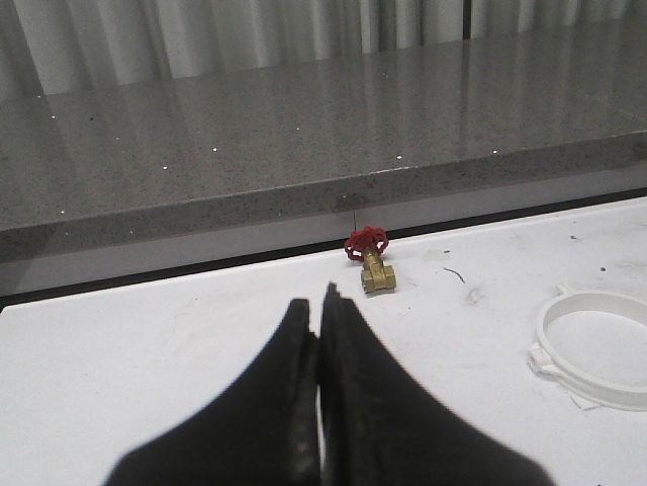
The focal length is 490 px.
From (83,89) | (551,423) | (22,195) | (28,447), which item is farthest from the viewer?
(83,89)

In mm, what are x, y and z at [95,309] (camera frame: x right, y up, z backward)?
(-257, -99, -560)

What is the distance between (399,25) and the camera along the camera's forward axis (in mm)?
1120

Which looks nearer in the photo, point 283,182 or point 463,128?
point 283,182

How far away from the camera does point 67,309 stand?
565mm

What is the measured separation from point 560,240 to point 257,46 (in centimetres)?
76.8

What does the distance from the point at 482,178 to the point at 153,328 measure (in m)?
0.412

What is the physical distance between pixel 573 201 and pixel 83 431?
604 millimetres

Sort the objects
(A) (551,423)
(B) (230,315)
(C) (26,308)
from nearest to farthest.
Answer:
1. (A) (551,423)
2. (B) (230,315)
3. (C) (26,308)

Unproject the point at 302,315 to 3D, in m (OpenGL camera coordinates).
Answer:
(-0.005, -0.022, -0.115)

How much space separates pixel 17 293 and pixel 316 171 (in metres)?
0.380

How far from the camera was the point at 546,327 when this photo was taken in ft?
1.514

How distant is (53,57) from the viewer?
104.6 centimetres

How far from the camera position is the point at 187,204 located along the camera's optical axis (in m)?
0.559

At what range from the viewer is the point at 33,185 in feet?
2.115

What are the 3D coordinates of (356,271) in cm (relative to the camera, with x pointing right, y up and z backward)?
(3.7, -5.9, -57.3)

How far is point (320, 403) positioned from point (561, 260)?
1.700 feet

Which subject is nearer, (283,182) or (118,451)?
(118,451)

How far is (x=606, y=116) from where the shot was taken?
65.1cm

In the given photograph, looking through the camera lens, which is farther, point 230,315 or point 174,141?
point 174,141

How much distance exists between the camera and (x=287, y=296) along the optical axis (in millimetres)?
546

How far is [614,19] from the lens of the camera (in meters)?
1.200

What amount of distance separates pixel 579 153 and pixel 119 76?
36.32 inches
